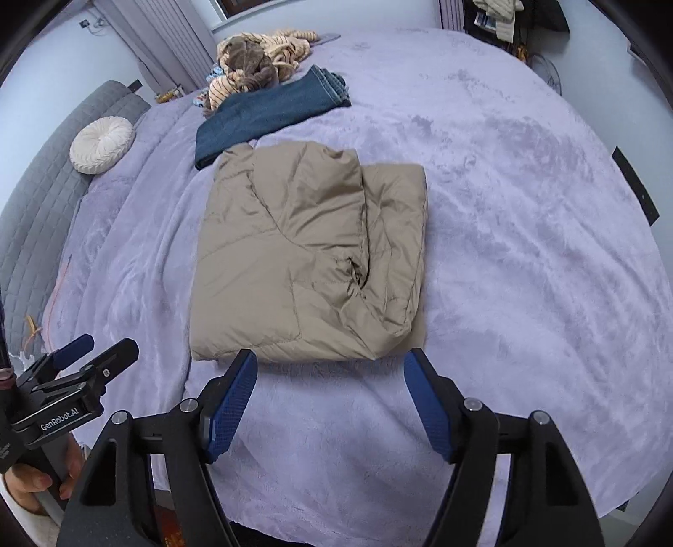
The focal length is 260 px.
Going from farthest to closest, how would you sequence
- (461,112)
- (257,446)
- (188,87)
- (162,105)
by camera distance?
1. (188,87)
2. (162,105)
3. (461,112)
4. (257,446)

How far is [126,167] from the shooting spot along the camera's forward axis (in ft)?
2.508

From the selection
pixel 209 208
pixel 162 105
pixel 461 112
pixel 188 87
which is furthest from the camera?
pixel 188 87

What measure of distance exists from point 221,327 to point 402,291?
0.193m

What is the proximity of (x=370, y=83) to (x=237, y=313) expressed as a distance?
2.239 feet

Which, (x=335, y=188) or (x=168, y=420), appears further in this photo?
(x=335, y=188)

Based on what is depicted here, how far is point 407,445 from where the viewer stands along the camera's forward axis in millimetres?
234

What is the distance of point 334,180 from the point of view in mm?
271

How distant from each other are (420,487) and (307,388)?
0.590ft

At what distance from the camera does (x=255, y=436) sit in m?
0.279

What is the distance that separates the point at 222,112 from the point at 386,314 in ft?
2.420

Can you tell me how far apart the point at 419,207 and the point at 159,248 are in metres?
0.476

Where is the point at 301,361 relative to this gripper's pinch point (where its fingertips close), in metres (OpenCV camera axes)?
(-0.027, 0.032, 0.105)

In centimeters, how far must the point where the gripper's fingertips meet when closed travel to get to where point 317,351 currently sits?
10.3

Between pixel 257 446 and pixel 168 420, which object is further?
pixel 257 446

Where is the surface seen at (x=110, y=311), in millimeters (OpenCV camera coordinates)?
(-492, 53, 427)

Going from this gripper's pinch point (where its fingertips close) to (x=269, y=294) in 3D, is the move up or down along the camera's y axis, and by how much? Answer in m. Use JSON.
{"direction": "up", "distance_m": 0.029}

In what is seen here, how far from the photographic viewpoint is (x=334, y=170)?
271mm

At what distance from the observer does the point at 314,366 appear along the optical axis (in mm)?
297

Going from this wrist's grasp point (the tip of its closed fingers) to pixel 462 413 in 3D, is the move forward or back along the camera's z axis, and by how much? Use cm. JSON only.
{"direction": "back", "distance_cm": 5.5}

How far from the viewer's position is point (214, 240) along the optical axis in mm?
306

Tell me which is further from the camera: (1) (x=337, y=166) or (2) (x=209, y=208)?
(2) (x=209, y=208)

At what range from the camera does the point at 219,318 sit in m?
0.269

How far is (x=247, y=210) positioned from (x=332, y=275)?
0.470 feet

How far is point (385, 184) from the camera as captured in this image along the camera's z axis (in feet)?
0.938

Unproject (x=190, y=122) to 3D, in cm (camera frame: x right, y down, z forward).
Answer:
(-49.7, -59.0, 68.7)

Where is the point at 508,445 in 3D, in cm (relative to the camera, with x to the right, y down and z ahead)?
(6.4, 5.7, 6.3)
